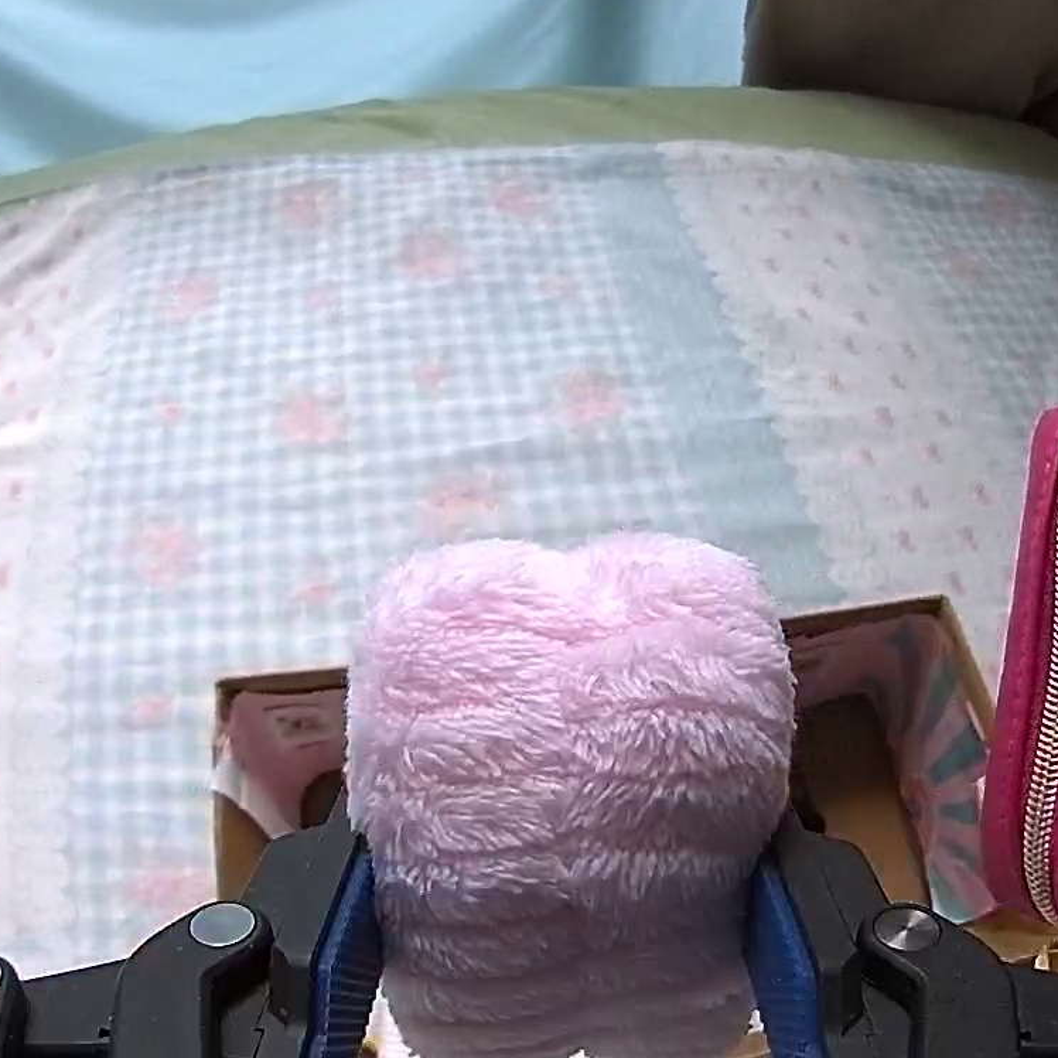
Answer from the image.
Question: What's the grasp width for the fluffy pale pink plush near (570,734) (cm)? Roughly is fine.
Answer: 5 centimetres

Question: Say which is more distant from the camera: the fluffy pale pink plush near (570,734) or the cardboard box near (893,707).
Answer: the cardboard box

